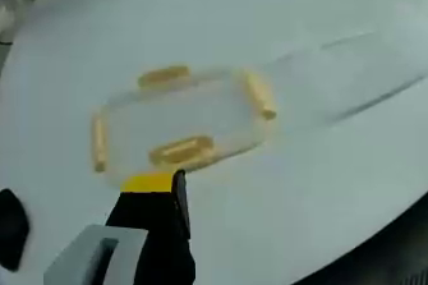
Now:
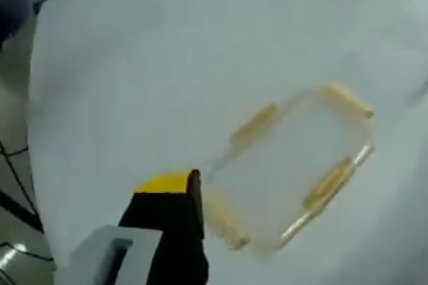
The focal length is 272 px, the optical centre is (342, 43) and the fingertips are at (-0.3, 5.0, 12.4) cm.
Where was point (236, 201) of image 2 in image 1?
[114, 134]
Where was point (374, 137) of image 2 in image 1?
[265, 137]
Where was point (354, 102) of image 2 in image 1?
[258, 98]
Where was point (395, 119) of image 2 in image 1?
[299, 129]
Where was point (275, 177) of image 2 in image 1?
[153, 129]
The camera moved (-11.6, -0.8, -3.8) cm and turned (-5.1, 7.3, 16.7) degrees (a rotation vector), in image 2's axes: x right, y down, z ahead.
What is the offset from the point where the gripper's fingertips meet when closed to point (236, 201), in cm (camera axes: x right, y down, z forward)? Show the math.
In image 1: (114, 134)
Lens distortion: too large to triangulate
Depth by eye ≈ 21.2 cm
Right of the camera ≈ -10.0 cm
Down from the camera ≈ 15.0 cm
From the fingertips = (right, down, depth) − fingertips = (-10.0, 15.0, 21.2) − (-0.3, 5.0, 12.4) = (-9.7, 10.0, 8.8) cm
If I closed now, would that point be between the fingertips? no
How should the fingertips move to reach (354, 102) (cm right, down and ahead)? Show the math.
In image 1: (258, 98)
Lens distortion: small
Corrected for the turn = (258, 98) rotated by (5.1, -7.3, -16.7) degrees = (237, 103)
Disparity in x = 237 − 354 = -117 px
Pixels from centre = 237 − 342 = -105 px
Depth = (focal length × move right − pixels from centre × move ahead) / disparity = (272 × (-11.6) − (-105) × (-3.8)) / (-117) = (-3155.2 − 399) / (-117) = -3554.2 / (-117) = 30.4 cm
Right of the camera = (x − centre x) × depth / focal length = (354 − 342) × 30.4 / 272 = 1.3 cm
Down from the camera = (y − centre y) × depth / focal length = (102 − 43) × 30.4 / 272 = 6.6 cm
From the fingertips = (right, down, depth) − fingertips = (1.3, 6.6, 30.4) − (-0.3, 5.0, 12.4) = (1.6, 1.6, 18.0) cm
If I closed now, would that point be between the fingertips? no
